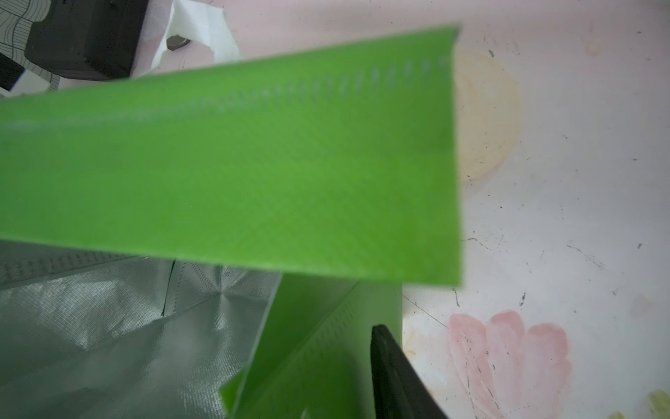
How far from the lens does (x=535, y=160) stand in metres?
0.243

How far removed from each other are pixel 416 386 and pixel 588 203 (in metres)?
0.283

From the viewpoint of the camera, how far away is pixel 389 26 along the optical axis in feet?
0.998

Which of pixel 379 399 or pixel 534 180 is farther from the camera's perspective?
pixel 534 180

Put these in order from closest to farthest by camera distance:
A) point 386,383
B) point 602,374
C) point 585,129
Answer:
point 386,383
point 602,374
point 585,129

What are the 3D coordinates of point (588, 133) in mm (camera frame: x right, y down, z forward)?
(256, -66, 233)

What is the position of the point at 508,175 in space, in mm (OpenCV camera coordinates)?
(188, -29, 248)

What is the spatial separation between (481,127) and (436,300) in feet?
0.604

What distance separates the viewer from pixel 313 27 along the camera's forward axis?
0.337 metres

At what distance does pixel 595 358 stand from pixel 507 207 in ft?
0.469

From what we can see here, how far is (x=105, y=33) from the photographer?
15.28 inches

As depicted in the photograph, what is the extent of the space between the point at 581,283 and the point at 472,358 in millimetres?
121

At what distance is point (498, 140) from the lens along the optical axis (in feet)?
0.835

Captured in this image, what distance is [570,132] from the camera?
23.7cm

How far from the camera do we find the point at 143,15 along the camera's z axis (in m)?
0.435

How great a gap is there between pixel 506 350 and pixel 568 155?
0.192 m

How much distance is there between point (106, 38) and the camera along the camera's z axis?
390 mm

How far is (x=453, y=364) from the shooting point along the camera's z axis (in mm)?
242

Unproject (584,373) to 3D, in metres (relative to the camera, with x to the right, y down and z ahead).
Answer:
(0.231, 0.144, 0.214)

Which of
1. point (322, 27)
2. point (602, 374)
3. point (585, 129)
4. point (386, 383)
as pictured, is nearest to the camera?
point (386, 383)

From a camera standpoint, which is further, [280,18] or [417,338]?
[280,18]

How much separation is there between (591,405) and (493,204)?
183mm

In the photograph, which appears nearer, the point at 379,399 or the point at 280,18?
the point at 379,399
